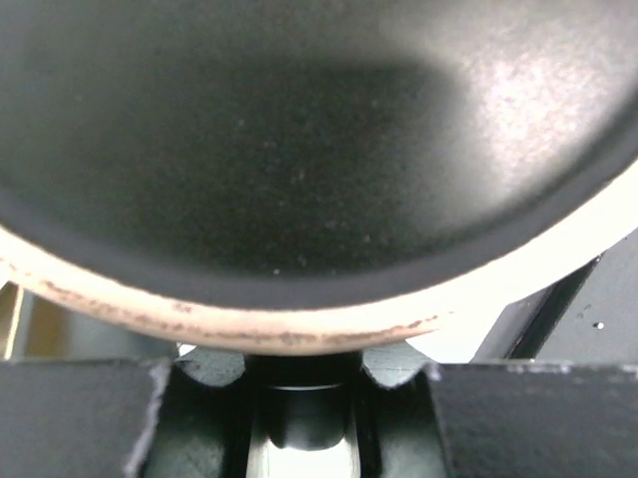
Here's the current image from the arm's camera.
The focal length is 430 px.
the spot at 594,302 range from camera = 30.8 cm
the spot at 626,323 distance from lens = 31.3 cm
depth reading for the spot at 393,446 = 3.1 cm
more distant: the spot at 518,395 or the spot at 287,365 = the spot at 287,365
